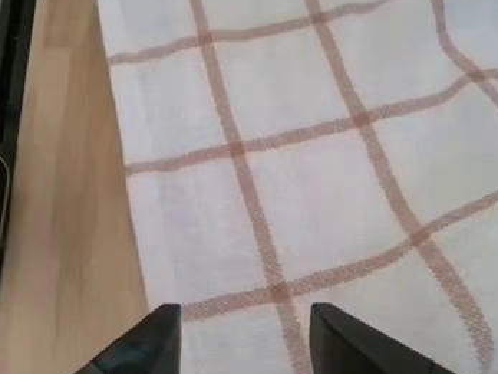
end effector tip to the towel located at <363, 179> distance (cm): 11
